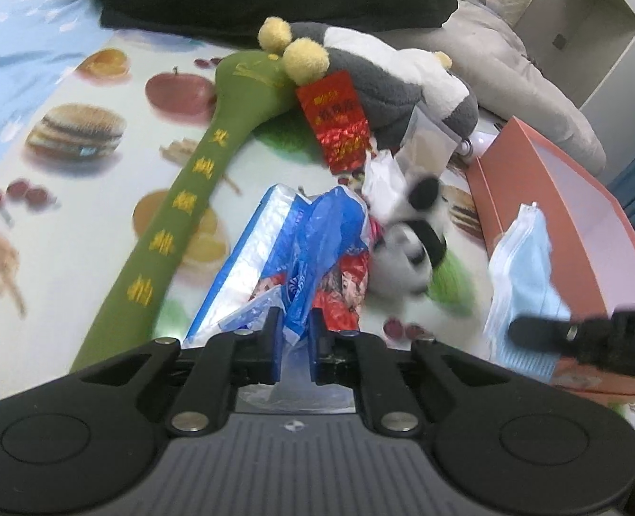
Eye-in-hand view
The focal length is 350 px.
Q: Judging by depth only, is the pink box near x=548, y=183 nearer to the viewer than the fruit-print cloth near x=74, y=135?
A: nope
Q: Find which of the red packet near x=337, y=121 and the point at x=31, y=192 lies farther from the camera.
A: red packet near x=337, y=121
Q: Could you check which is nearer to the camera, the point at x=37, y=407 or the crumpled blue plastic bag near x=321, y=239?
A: point at x=37, y=407
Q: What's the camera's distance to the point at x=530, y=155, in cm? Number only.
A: 36.0
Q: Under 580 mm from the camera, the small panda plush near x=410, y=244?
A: yep
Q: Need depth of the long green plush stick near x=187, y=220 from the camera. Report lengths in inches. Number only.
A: 9.0
